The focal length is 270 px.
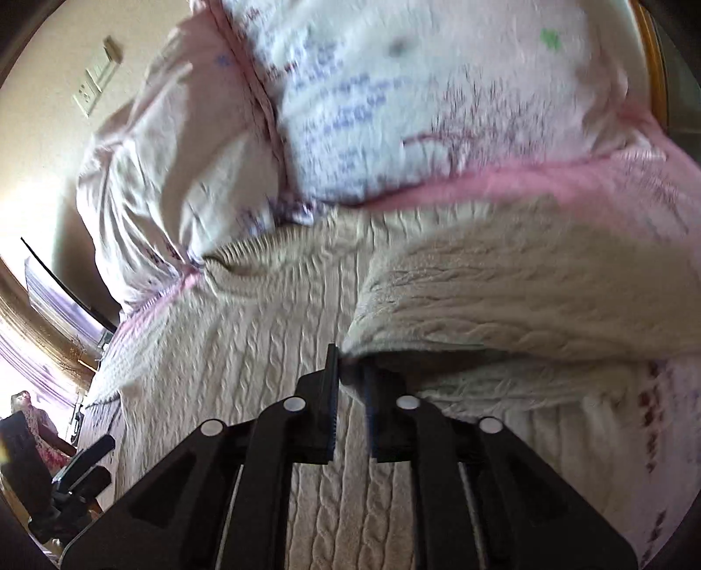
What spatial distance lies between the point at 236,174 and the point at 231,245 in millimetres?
86

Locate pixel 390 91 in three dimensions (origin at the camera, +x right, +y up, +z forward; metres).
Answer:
(0.034, 0.161, 0.178)

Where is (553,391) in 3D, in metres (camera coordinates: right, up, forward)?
(0.096, -0.049, 0.092)

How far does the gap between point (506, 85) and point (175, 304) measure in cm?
47.3

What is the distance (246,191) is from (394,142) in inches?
6.33

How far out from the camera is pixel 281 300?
234 millimetres

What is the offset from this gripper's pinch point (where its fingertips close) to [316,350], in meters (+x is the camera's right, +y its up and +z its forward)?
(-0.024, -0.007, 0.052)

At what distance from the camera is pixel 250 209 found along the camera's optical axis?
10.69 inches

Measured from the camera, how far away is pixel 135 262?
13.05 inches

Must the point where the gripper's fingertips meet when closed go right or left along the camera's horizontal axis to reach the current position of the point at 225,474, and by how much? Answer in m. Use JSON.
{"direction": "left", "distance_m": 0.035}

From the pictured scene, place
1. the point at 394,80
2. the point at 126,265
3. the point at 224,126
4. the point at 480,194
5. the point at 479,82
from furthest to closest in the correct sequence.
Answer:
the point at 126,265
the point at 224,126
the point at 480,194
the point at 394,80
the point at 479,82

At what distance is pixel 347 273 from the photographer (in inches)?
8.50

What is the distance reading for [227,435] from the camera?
63 mm

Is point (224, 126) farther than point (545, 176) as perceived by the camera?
Yes

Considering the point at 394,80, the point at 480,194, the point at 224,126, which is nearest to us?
the point at 394,80

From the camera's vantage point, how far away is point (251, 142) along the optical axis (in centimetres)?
24.7

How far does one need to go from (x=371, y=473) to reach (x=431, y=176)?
24.0 centimetres

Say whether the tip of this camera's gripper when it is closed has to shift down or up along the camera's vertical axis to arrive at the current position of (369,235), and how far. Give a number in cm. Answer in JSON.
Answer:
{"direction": "up", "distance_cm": 8.1}

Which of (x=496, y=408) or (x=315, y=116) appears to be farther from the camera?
(x=315, y=116)

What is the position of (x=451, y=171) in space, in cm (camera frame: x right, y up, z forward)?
(9.4, 10.7, 22.0)

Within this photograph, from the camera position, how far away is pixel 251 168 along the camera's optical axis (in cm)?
25.4

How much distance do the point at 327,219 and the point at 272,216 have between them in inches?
2.48

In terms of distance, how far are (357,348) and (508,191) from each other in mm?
198

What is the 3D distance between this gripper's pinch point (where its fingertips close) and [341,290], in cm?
8.6

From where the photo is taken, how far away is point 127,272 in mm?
343

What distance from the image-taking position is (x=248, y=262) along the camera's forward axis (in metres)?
0.305
